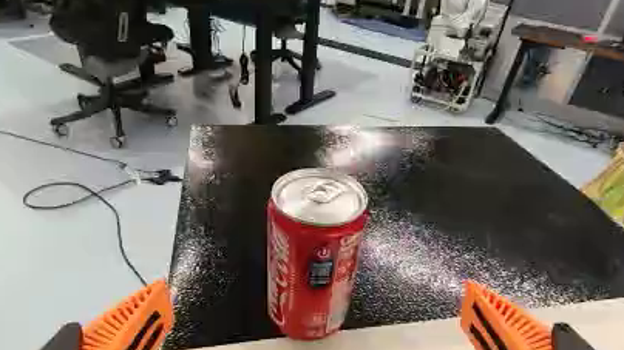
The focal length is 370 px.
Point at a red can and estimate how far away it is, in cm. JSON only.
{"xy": [317, 205], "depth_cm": 20.4}
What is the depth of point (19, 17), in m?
3.831
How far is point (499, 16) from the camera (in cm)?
277.4
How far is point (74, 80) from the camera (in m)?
2.628
